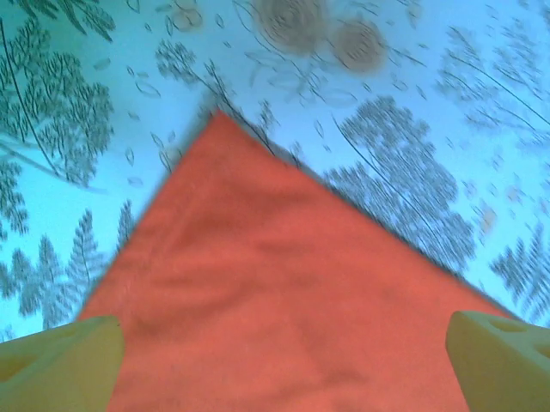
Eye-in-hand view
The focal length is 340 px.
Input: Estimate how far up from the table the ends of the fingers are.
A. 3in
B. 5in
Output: A
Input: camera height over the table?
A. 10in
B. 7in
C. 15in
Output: B
